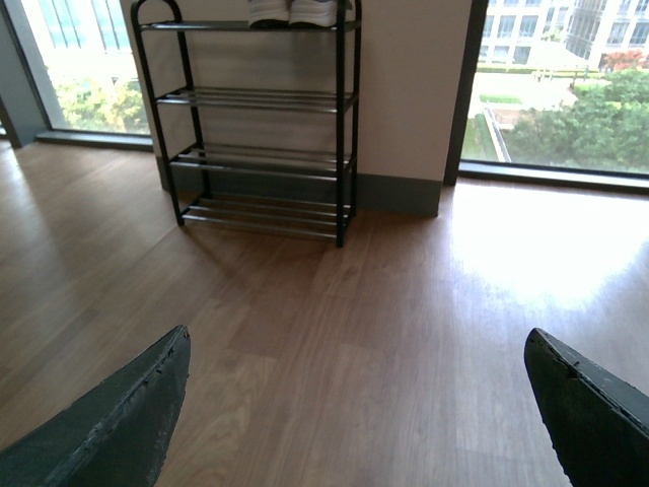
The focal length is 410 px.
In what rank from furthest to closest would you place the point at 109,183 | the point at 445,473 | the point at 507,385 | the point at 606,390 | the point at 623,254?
the point at 109,183 > the point at 623,254 > the point at 507,385 > the point at 445,473 > the point at 606,390

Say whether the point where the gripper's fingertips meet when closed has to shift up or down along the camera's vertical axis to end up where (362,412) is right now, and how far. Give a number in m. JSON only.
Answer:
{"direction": "down", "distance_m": 0.248}

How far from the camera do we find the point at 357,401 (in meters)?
0.679

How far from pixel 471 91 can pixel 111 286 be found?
3.712 ft

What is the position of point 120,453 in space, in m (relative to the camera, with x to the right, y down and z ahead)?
(-0.036, 0.036, 0.070)

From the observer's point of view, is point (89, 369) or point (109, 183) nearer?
point (89, 369)

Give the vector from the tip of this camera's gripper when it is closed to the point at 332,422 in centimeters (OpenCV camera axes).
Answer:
(0.4, 25.8, 54.7)

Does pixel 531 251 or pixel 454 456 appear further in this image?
pixel 531 251

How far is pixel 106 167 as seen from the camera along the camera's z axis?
1550 mm

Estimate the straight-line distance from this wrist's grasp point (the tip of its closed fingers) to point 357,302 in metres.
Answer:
0.801

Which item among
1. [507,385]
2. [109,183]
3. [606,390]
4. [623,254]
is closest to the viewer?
[606,390]

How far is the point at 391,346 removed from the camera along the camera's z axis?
30.78 inches

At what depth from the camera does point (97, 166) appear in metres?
1.548

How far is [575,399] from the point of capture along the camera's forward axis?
3.19 inches

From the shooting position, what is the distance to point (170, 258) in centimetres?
103.6

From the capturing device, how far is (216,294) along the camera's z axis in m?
0.916

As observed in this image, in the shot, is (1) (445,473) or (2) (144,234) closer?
(1) (445,473)

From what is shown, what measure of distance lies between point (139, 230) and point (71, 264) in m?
0.198

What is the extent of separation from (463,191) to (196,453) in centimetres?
116.0

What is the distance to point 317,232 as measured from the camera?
3.837 ft

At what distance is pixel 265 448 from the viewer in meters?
0.610

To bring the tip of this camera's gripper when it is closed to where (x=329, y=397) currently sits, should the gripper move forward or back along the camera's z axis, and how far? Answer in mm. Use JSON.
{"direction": "forward", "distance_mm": 586}

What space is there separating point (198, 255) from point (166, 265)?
8.1 cm

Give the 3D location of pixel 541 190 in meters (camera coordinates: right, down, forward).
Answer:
(0.762, -0.204, 1.415)

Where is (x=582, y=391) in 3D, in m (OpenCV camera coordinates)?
(0.051, 0.028, 0.079)

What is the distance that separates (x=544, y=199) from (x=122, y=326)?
131.0cm

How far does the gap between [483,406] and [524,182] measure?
1.034 meters
